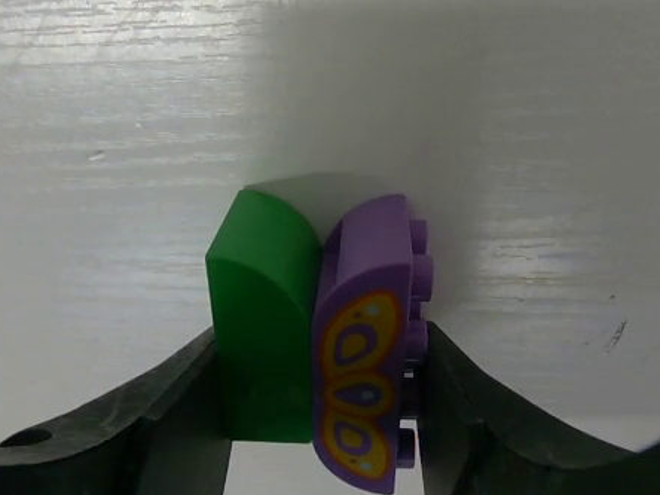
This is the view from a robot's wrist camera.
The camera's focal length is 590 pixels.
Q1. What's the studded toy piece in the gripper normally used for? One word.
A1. Building

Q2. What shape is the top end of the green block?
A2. Curved, rounded off on one side

Q3. Which sits closer to the camera, pixel (544,308) or pixel (277,278), in this frame? Reply in plain English.
A3. Pixel (277,278) is in front.

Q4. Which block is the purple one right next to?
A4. The purple block is next to the green block.

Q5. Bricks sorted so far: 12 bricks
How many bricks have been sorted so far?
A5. 12 bricks

Q6. what is distance of the purple brick at (367,351) to the camera
Reply in plain English.
A6. Maybe 11.5 centimeters.

